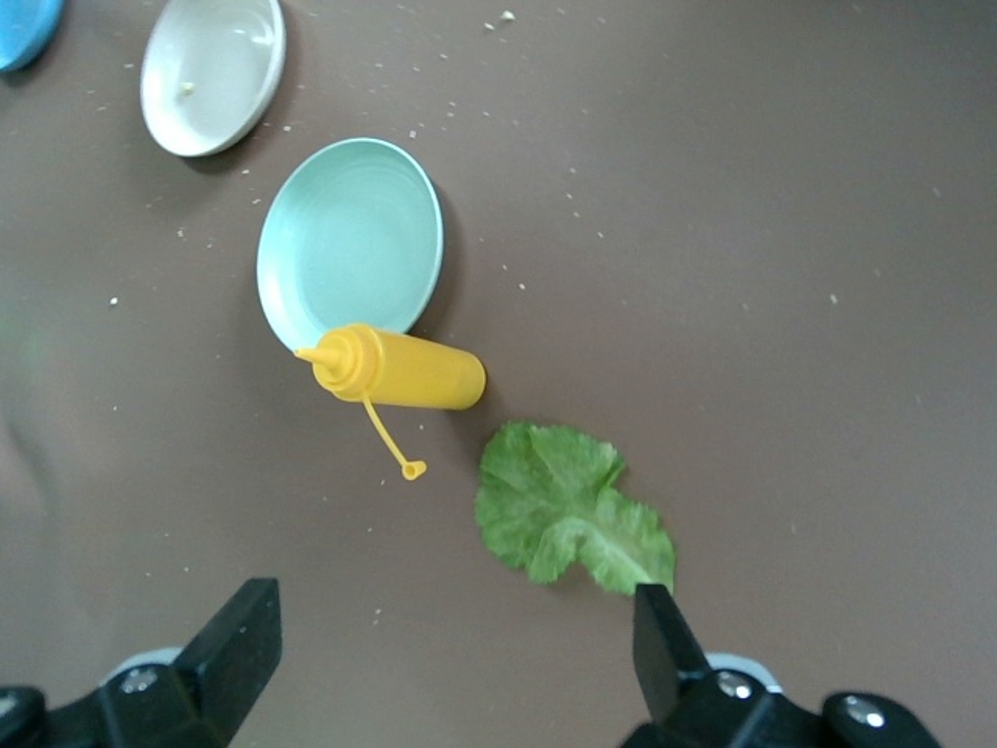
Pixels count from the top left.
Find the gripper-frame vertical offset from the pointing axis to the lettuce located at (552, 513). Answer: 6.9 centimetres down
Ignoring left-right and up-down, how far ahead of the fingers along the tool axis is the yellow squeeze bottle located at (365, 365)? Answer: roughly 19.1 centimetres
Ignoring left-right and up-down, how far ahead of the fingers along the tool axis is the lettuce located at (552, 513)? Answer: roughly 26.2 centimetres
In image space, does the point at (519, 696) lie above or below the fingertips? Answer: below
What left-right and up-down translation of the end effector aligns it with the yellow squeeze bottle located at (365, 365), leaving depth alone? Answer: 6.7 centimetres left, then 4.5 centimetres up
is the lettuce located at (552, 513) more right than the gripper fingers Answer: yes
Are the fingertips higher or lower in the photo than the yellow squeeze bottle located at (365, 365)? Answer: lower
